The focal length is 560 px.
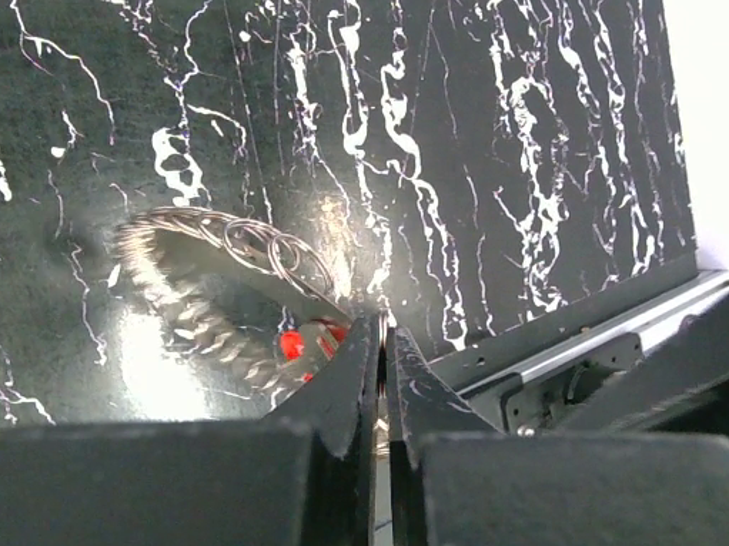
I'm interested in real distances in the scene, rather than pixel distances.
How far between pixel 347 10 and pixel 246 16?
0.08m

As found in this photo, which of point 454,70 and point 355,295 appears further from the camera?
point 454,70

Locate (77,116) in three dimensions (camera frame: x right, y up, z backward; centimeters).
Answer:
(-16.0, 8.8, -31.5)

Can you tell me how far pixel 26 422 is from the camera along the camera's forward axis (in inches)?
12.07

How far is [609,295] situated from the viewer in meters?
0.56

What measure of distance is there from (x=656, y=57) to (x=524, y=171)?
25.8 centimetres

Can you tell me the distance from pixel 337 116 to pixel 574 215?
26.3 cm

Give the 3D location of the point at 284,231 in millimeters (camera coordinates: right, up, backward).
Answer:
(-53, 28, -379)

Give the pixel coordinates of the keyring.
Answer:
(193, 307)

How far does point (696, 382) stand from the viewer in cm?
14.6

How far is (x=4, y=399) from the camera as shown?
30.1cm

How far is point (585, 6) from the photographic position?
1.747 ft

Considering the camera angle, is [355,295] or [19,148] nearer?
[19,148]

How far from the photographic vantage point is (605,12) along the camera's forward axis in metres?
0.55

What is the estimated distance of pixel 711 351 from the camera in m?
0.15

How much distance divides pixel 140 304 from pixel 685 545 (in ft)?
1.11

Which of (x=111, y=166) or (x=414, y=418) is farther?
(x=111, y=166)

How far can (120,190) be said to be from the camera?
1.074ft
